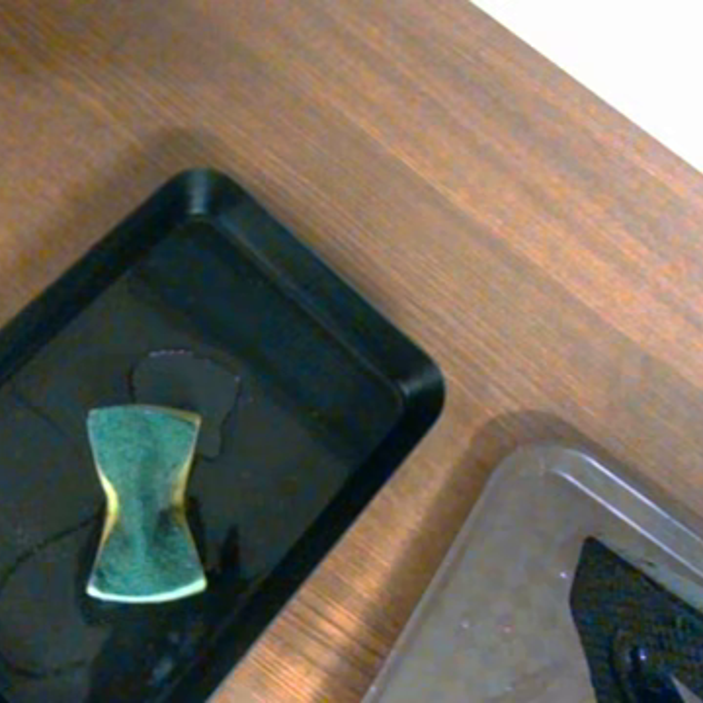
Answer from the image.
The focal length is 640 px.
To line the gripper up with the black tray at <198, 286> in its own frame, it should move 4.0 cm to the left and 5.4 cm down.
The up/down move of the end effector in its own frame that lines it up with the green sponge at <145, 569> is 14.6 cm down.
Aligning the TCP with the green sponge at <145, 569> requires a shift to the left.
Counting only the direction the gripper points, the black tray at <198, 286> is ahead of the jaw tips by 27.3 cm.
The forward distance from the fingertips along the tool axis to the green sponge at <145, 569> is 14.8 cm.
